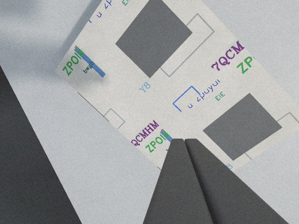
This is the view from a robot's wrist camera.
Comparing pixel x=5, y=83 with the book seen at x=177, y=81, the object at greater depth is pixel x=5, y=83.
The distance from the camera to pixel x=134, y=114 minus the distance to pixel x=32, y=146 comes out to -93.7 cm.
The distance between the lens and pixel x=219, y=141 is 18.4 cm.
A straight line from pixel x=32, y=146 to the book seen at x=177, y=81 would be 126.0 cm long.
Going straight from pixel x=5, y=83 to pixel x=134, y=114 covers 117.9 cm.
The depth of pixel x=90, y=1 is 18.7 cm.
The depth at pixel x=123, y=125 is 19.7 cm.
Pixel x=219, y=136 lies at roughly 18.2 cm from the camera.
